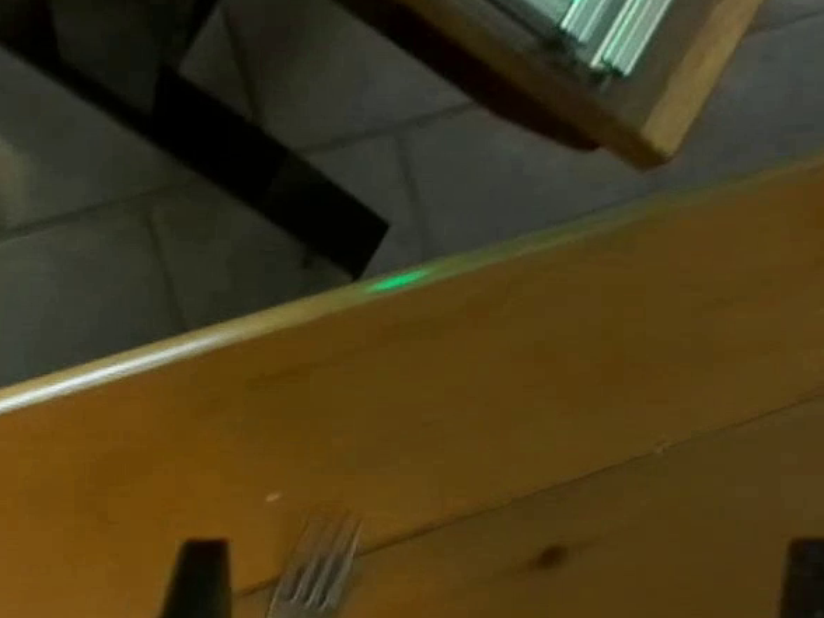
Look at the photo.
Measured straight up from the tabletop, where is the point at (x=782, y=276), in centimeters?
0.0 cm.
